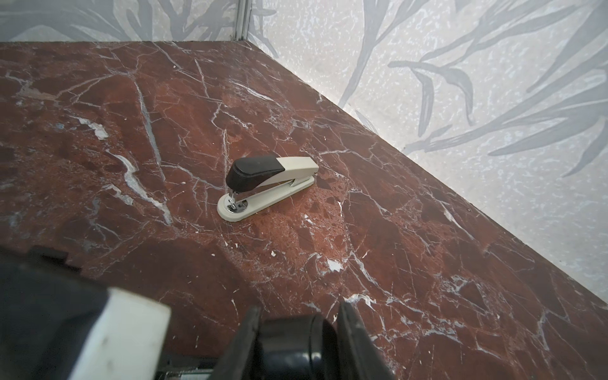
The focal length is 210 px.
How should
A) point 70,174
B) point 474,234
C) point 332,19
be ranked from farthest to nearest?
point 332,19
point 474,234
point 70,174

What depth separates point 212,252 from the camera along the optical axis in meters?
0.226

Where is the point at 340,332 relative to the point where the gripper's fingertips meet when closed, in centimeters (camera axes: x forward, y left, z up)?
(-1.1, -1.8, -0.1)

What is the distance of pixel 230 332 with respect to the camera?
0.618 feet

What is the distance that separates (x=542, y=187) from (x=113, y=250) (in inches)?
27.37

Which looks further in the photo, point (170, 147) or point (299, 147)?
point (299, 147)

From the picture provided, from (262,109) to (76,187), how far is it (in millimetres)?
305

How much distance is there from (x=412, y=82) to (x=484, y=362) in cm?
47.6

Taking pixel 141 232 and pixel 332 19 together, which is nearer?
pixel 141 232

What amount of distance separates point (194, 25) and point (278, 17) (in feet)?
0.750

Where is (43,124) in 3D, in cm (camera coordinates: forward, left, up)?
(25.2, 29.9, 7.4)

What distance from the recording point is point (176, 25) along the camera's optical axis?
54.7cm

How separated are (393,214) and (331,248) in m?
0.149

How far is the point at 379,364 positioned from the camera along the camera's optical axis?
2.45 inches

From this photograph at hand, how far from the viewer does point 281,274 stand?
0.774ft

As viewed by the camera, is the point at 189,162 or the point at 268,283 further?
the point at 189,162

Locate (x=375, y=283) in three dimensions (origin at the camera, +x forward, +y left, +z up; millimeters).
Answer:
(268, -100, -108)

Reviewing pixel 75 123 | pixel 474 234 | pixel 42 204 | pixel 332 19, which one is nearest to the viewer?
pixel 42 204

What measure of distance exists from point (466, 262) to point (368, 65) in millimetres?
441

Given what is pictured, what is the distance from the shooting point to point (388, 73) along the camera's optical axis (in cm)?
50.0

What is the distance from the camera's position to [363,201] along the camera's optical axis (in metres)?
0.358

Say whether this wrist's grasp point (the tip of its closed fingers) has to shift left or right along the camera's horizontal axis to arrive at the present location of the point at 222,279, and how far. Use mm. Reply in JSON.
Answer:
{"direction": "left", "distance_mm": 72}

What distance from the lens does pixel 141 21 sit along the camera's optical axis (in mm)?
488

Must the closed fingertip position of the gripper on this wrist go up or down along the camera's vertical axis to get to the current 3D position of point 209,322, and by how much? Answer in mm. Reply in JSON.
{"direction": "down", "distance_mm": 57}

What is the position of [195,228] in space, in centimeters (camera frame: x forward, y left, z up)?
(23.6, 11.1, -3.8)

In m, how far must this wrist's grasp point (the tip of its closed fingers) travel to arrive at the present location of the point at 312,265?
0.165

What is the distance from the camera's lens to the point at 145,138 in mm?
289
